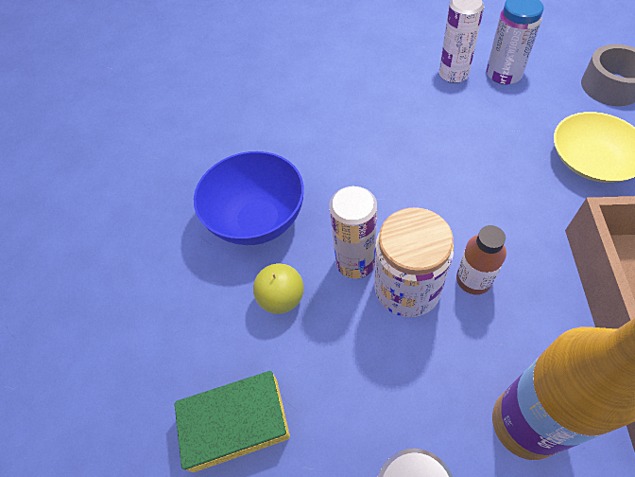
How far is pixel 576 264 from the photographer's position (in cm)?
58.1

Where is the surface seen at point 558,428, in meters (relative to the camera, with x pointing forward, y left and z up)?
(0.357, -0.195, -0.153)

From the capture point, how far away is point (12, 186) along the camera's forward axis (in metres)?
0.74

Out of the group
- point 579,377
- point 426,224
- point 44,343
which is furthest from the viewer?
point 44,343

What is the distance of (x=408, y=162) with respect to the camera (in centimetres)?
70.3

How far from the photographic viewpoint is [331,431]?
0.51 m

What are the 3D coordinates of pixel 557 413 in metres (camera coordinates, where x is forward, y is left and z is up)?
(0.343, -0.186, -0.135)

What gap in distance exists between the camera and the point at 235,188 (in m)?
0.68

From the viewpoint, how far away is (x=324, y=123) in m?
0.76

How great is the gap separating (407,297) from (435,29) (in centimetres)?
60.2

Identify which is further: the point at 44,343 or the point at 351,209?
the point at 44,343

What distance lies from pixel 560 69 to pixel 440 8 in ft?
0.89

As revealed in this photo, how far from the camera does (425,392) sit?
0.52m

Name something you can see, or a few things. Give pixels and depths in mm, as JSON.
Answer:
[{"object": "can", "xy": [460, 39], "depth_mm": 714}, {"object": "jar", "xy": [514, 40], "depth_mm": 701}, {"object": "bottle", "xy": [596, 378], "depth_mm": 300}]

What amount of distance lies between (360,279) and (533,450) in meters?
0.28

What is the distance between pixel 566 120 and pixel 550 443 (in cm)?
49.4

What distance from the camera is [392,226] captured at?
496 millimetres

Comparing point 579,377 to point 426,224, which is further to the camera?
point 426,224
